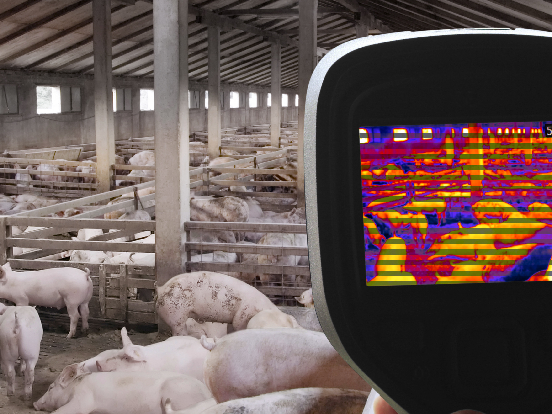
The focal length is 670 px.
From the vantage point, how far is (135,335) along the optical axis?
7.22 meters

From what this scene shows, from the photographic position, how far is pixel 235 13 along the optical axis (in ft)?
58.0

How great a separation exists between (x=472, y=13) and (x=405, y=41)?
922 cm

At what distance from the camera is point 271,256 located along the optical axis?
7586mm

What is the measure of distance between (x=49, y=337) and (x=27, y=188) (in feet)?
25.0

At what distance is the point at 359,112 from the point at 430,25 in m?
14.3

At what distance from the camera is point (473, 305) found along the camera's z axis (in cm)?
91

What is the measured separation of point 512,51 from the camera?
91cm

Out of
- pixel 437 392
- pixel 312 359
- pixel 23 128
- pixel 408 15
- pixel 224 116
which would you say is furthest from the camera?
pixel 224 116

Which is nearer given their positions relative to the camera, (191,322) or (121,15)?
(191,322)

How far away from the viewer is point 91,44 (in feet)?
64.0

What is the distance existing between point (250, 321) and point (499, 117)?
5145 millimetres

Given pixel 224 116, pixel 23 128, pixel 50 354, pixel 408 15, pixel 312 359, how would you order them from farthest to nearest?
pixel 224 116
pixel 23 128
pixel 408 15
pixel 50 354
pixel 312 359

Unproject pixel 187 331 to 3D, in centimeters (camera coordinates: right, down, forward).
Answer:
(-87, 122, 659)

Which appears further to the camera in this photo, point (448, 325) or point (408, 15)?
point (408, 15)

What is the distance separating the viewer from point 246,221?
30.8 ft

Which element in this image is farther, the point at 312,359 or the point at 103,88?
the point at 103,88

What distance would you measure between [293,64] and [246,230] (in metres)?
28.5

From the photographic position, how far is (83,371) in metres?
5.25

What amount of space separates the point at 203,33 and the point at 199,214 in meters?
13.4

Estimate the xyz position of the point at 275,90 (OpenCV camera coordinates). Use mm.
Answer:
(0, -3805, 21802)

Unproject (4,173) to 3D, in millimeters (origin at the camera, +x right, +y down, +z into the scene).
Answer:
(-6246, -762, 15506)

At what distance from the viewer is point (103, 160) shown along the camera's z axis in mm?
14360
